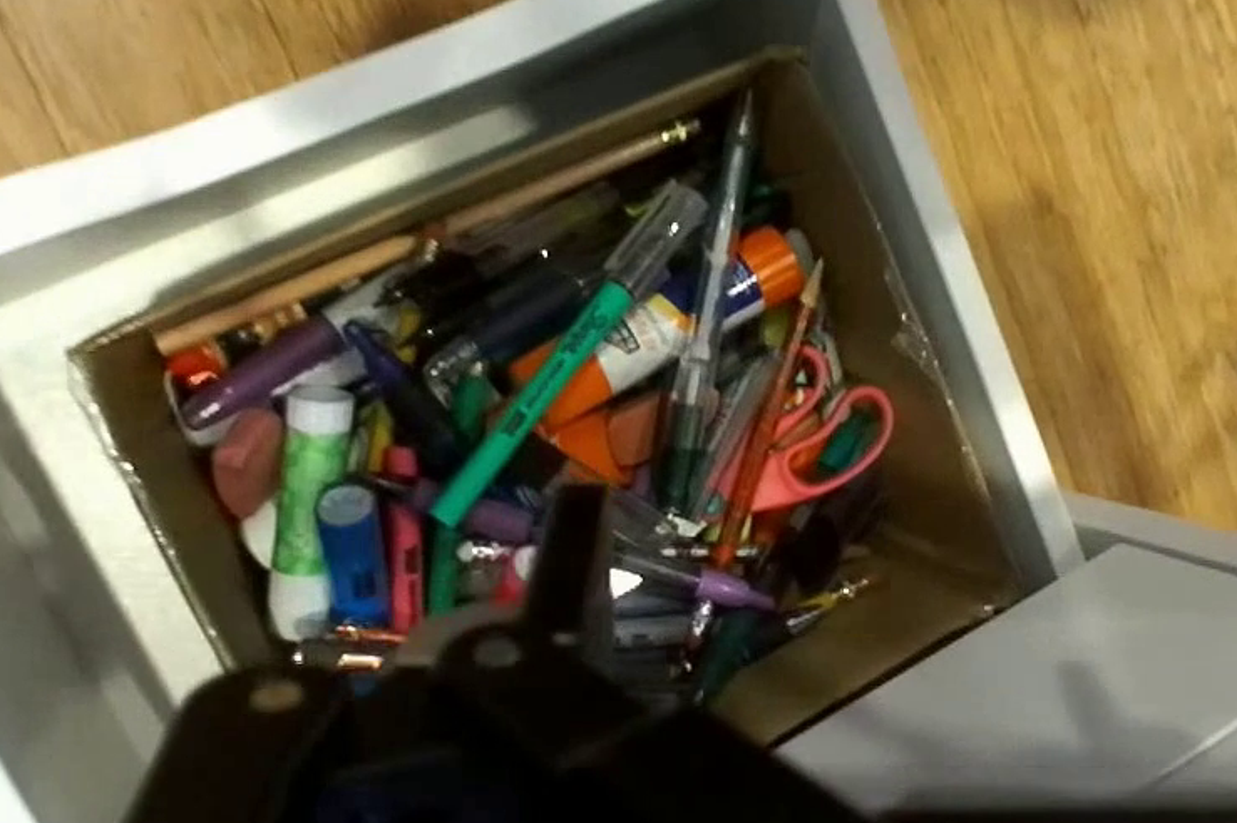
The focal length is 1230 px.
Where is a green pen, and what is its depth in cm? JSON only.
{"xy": [640, 260], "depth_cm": 39.5}
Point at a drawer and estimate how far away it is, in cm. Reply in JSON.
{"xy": [14, 256], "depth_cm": 29.6}
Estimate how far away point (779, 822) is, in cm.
8.6
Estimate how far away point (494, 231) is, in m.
0.392
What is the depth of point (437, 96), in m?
0.332
